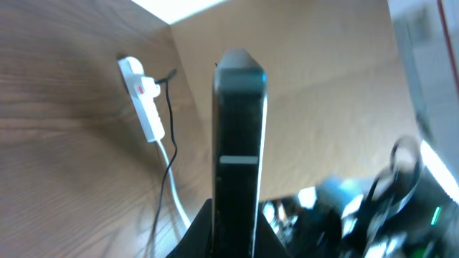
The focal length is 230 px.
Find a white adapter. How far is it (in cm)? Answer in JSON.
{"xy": [144, 89], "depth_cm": 52.4}
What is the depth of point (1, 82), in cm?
29.1
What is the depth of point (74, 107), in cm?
38.7
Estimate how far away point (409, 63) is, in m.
2.928
